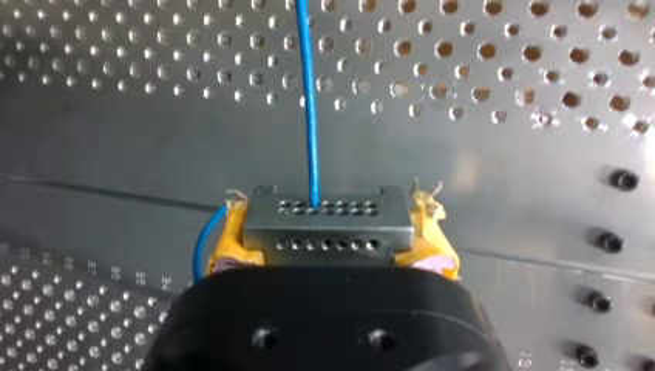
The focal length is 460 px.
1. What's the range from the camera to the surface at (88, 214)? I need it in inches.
Approx. 13.0 in.
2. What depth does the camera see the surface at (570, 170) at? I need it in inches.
Approx. 9.2 in.
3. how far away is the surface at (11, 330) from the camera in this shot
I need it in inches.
Approx. 14.8 in.
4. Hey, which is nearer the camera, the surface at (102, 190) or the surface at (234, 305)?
The surface at (234, 305).
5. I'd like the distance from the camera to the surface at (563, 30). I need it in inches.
Approx. 8.9 in.
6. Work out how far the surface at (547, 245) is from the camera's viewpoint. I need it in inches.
Approx. 9.5 in.
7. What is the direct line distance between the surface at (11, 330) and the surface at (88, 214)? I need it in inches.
Approx. 5.4 in.
